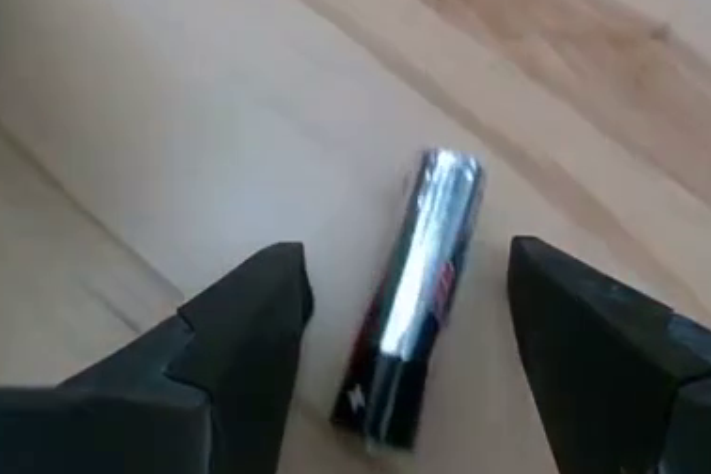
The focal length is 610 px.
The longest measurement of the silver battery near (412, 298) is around five centimetres.
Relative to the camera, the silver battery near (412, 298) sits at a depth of ten centimetres.
